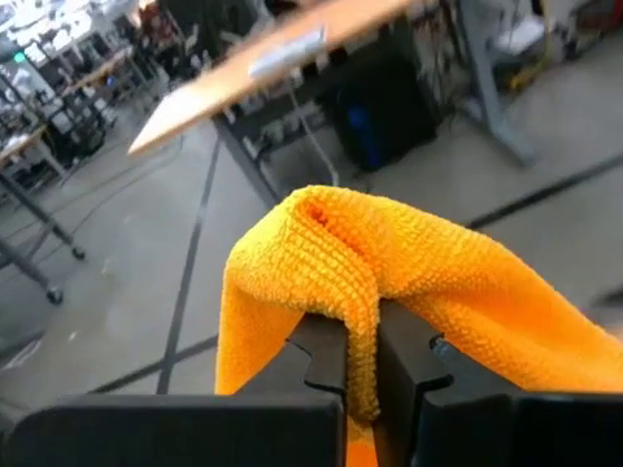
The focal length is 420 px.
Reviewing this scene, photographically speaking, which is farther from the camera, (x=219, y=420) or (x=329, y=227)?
(x=329, y=227)

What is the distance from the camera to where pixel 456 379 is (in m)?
0.061

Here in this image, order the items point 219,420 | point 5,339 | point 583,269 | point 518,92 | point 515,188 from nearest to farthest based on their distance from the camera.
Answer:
point 219,420, point 583,269, point 515,188, point 518,92, point 5,339

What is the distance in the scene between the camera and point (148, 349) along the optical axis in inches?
83.18

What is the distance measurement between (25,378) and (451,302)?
298.1 cm

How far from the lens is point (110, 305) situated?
2.615m

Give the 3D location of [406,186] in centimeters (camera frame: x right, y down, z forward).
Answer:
(48.8, -24.2, 216.0)

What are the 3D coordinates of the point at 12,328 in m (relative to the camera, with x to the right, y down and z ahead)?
(-2.142, 0.683, 2.964)

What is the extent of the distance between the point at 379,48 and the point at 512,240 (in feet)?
3.828

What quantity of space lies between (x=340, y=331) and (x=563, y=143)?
2.150 metres

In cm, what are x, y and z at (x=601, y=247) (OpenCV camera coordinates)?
(96.4, 4.5, 139.2)

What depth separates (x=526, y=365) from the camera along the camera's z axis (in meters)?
0.101

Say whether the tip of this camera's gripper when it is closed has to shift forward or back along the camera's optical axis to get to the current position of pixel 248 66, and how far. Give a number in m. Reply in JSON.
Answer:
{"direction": "forward", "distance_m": 1.677}

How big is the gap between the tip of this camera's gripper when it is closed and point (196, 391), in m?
1.824

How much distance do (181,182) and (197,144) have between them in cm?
76.1

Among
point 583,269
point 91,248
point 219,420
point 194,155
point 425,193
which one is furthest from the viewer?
point 194,155

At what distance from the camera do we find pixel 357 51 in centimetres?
212.0

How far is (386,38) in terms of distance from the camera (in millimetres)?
2124

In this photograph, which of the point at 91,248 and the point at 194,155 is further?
the point at 194,155

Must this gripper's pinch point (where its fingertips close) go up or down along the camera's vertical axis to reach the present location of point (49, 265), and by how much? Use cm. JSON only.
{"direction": "down", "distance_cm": 25.1}

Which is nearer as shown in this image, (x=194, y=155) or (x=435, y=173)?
(x=435, y=173)

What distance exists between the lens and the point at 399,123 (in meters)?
2.296

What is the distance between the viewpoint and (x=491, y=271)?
10.2cm

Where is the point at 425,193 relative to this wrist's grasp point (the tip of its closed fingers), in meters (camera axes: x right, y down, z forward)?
(0.538, -0.211, 1.926)

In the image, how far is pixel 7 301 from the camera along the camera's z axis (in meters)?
3.373

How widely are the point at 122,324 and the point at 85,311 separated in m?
0.500

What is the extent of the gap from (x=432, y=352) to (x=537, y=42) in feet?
9.379
